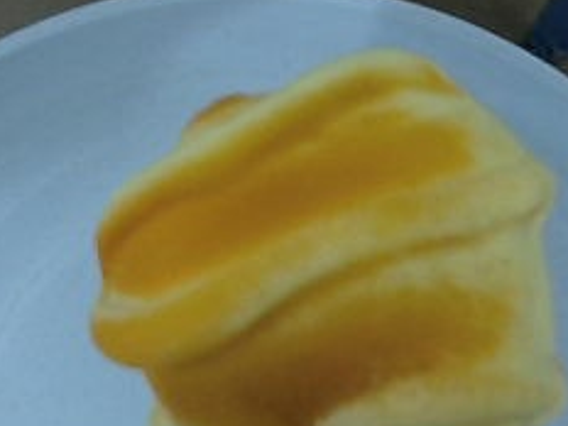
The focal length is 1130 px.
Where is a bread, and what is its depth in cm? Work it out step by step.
Location: (329, 304)
Endpoints: (150, 380), (556, 360)
Size in the image = √((556 − 150)² + (380 − 360)²) = 406 px
Actual size ≈ 4.9 cm
Distance from the camera = focal length × actual size / size in the image = 1130 × 4.9 / 406 = 13.6 cm
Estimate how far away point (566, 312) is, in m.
0.227
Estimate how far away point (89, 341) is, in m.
0.229
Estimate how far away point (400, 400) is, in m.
0.128
